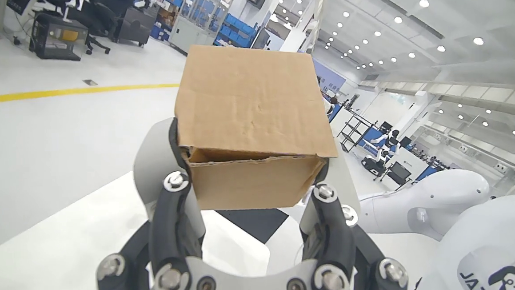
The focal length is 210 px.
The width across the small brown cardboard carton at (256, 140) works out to 7.6 cm.
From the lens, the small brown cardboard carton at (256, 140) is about 10.2 cm away.
